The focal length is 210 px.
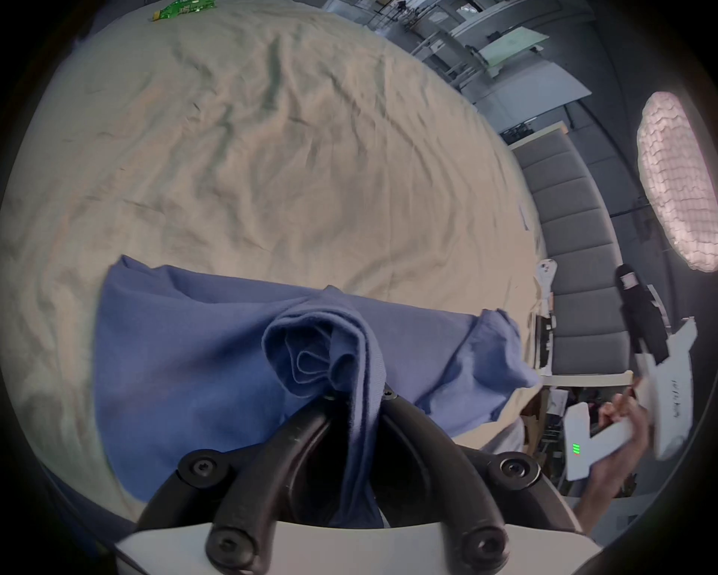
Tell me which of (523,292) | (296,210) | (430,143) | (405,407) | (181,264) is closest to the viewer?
(405,407)

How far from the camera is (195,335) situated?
9.1cm

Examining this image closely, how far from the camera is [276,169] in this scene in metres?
0.136

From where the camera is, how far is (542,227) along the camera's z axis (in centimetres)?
66.9

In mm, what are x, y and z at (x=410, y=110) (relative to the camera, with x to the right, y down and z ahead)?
(83, -292, 263)

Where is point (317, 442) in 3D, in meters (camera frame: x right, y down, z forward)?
(-0.014, 0.054, 0.061)

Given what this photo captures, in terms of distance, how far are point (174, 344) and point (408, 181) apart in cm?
25.3

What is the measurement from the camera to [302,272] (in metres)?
0.138

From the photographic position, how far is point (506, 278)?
13.37 inches

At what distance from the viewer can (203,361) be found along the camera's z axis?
92mm

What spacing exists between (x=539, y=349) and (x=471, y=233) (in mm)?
477

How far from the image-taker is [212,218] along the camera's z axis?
108 mm

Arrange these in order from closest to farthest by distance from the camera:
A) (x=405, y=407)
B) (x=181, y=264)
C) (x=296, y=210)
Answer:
1. (x=405, y=407)
2. (x=181, y=264)
3. (x=296, y=210)

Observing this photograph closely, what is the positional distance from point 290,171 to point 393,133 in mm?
164

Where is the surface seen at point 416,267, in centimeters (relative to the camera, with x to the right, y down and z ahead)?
(5.5, -2.0, 19.9)

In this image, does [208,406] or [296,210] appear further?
[296,210]

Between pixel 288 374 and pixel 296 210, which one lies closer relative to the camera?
pixel 288 374

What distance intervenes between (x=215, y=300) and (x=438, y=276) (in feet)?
0.663

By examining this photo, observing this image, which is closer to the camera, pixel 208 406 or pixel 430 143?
pixel 208 406

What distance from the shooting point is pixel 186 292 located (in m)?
0.097

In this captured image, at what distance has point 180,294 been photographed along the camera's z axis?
9.5 centimetres

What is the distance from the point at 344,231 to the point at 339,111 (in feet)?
0.488

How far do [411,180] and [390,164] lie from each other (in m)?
0.031
